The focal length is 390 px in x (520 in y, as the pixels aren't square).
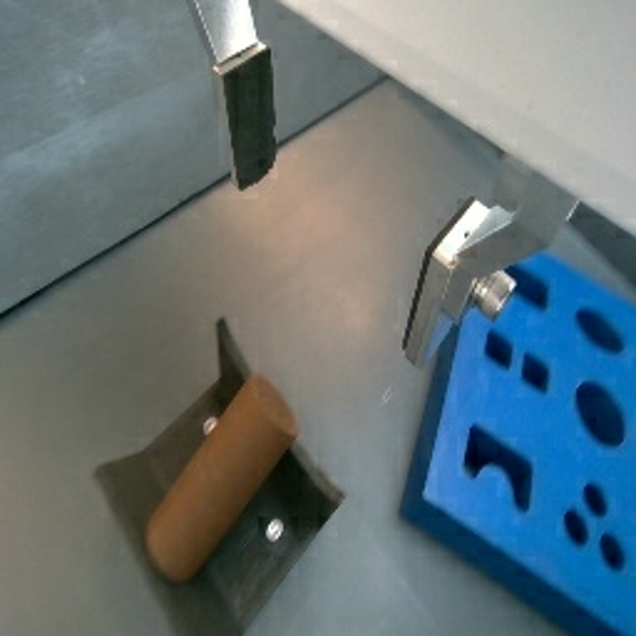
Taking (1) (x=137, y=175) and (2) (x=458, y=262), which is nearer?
(2) (x=458, y=262)

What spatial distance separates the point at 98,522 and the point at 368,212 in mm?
331

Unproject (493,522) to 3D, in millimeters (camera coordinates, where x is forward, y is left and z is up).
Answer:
(263, -125, -105)

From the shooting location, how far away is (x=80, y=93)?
1.074 feet

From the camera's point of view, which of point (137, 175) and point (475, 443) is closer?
point (475, 443)

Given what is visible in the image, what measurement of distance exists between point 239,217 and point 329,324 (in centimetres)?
12.6

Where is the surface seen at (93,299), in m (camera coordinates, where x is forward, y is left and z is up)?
(0.334, 0.189, 0.012)

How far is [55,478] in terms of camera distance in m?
0.275

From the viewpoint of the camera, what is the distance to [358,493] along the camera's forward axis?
0.307 metres

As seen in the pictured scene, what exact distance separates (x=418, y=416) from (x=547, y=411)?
100 mm

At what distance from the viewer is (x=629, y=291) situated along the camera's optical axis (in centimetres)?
44.5

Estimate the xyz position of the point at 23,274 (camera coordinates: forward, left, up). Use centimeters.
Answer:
(31.6, 23.7, 2.7)

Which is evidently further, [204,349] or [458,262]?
[204,349]

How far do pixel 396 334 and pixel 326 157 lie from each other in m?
0.184

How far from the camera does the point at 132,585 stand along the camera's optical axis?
10.15 inches

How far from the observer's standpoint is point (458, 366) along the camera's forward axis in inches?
12.15

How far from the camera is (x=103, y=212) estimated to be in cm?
34.6

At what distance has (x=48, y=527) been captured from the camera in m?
0.263

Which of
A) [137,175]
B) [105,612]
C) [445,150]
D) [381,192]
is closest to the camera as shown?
[105,612]

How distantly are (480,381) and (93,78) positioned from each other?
377 mm

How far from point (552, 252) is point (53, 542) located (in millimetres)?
526

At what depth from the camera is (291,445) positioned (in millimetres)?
253

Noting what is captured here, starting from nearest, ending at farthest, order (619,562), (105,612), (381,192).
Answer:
(105,612) < (619,562) < (381,192)
